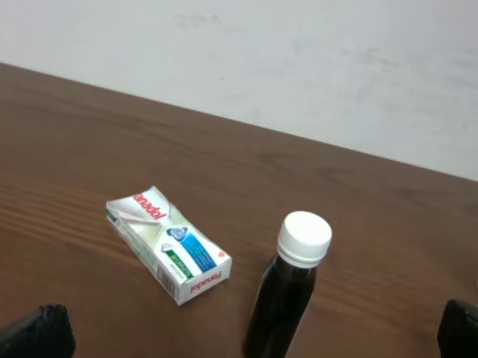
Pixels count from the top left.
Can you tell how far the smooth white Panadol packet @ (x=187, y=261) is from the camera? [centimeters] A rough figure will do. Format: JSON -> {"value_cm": 29}
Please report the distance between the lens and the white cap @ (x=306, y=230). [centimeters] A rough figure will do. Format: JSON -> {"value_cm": 22}
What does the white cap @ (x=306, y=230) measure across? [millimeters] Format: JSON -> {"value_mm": 28}
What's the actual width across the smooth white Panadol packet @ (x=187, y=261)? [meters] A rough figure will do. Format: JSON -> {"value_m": 0.05}
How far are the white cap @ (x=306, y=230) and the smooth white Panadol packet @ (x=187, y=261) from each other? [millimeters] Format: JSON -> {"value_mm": 112}
